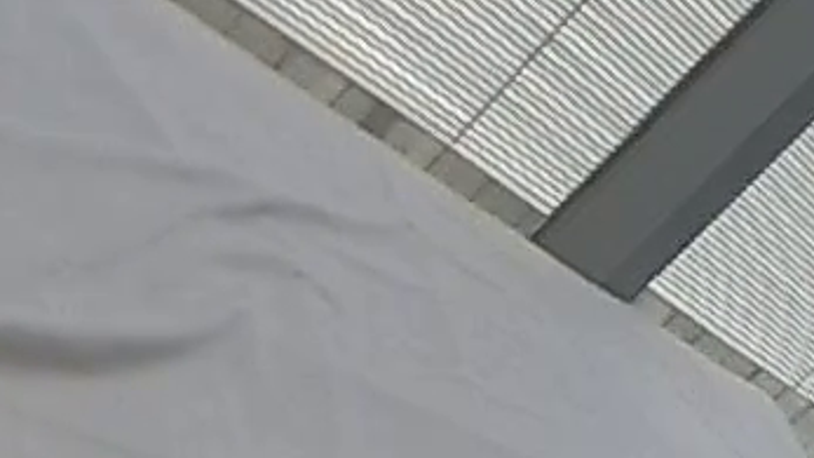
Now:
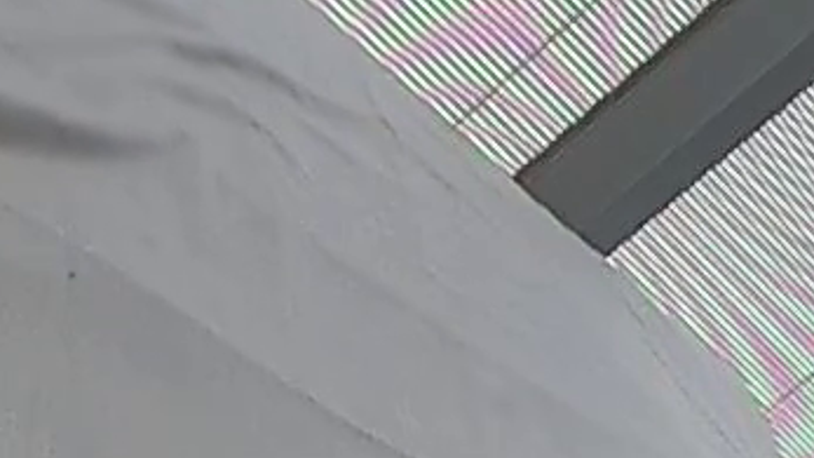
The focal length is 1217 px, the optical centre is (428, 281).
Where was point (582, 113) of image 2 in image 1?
[620, 138]
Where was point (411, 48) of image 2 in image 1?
[433, 121]
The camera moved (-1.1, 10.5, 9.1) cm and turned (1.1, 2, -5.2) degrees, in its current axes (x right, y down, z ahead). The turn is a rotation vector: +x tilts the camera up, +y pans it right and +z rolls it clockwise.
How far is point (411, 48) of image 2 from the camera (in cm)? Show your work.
Match in image 1: (433, 121)
Lens distortion: small
With the camera's turn undone = (433, 121) rotated by (-1.1, -2, 5.2) degrees = (404, 144)
Parallax in y = 144 - 48 = 96 px
Pixels from centre = 144 - 281 = -137 px
Depth = (focal length × move down - pixels from centre × move ahead) / parallax = (1217 × 10.5 - (-137) × 9.1) / 96 = (12778.5 - (-1246.7)) / 96 = 14025.2 / 96 = 146.1 cm
